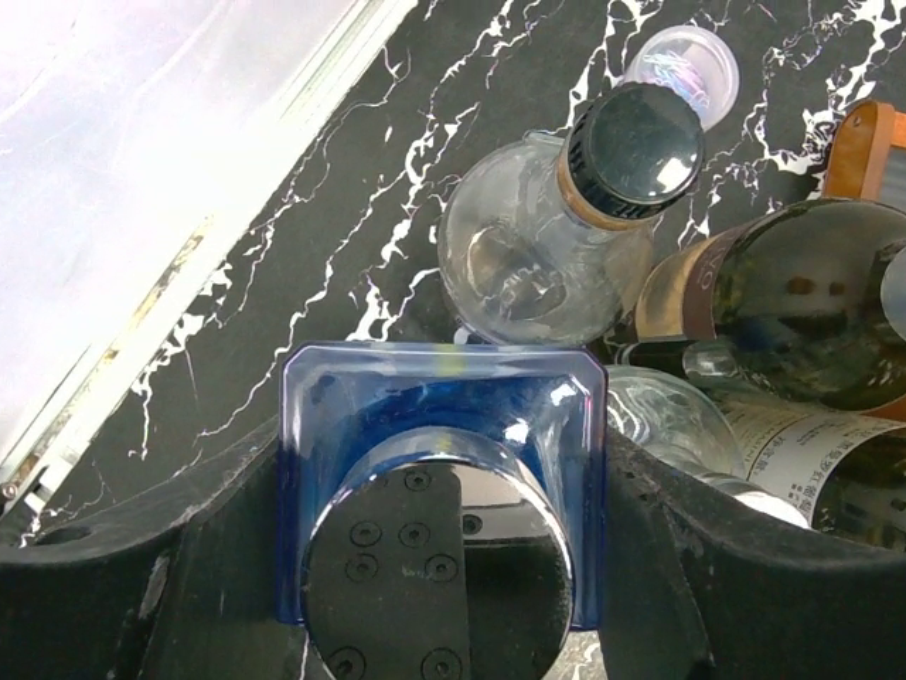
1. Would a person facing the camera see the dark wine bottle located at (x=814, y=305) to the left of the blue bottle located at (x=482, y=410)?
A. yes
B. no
A
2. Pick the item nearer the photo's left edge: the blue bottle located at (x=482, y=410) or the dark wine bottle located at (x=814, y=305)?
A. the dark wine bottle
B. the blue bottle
B
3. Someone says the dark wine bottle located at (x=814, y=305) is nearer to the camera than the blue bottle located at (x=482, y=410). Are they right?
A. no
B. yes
A
